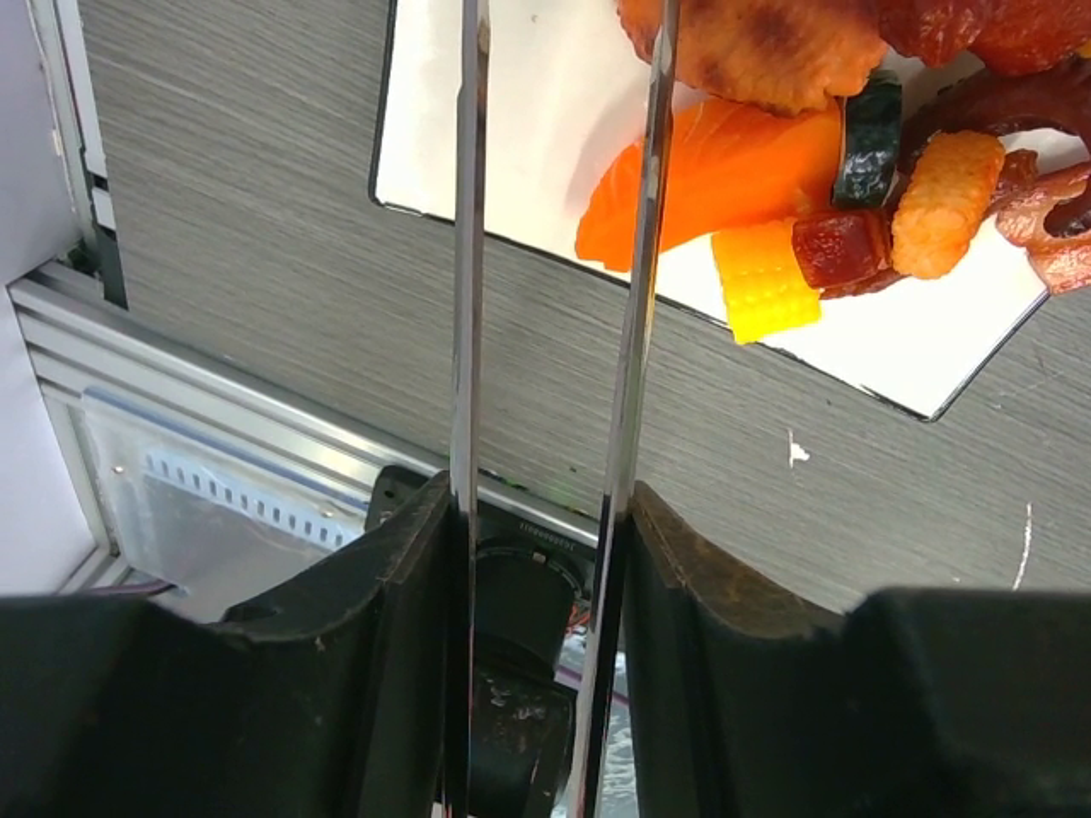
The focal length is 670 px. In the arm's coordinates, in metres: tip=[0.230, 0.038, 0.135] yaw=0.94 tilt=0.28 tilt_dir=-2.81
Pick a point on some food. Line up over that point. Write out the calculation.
Food: at (945, 203)
Going straight down, the gripper lands at: (608, 271)
Error right in the picture ~ 0.078 m
Error up in the picture ~ 0.051 m
Picture right, in the arm's axes = (cos(yaw), sin(yaw)) = (cos(0.94), sin(0.94)) = (0.590, 0.808)
Picture up, in the arm's axes = (-sin(yaw), cos(yaw)) = (-0.808, 0.590)
Move = error right * picture right + error up * picture up = 0.078 * (0.590, 0.808) + 0.051 * (-0.808, 0.590) = (0.005, 0.093) m
Goal = tip + move = (0.230, 0.038) + (0.005, 0.093) = (0.235, 0.131) m
Length of the move = sqrt(0.005**2 + 0.093**2) = 0.093 m
Lined up to begin with (within 0.02 m)? 0.093 >= 0.02, so no
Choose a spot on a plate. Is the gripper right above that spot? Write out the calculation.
Plate: at (911, 341)
Going straight down, the gripper lands at: (608, 271)
Error right in the picture ~ 0.101 m
Error up in the picture ~ -0.013 m
Picture right, in the arm's axes = (cos(yaw), sin(yaw)) = (cos(0.94), sin(0.94)) = (0.590, 0.808)
Picture up, in the arm's axes = (-sin(yaw), cos(yaw)) = (-0.808, 0.590)
Move = error right * picture right + error up * picture up = 0.101 * (0.590, 0.808) + (-0.013) * (-0.808, 0.590) = (0.070, 0.074) m
Goal = tip + move = (0.230, 0.038) + (0.070, 0.074) = (0.300, 0.112) m
Length of the move = sqrt(0.070**2 + 0.074**2) = 0.102 m
Lined up (within 0.02 m)? 0.102 >= 0.02, so no
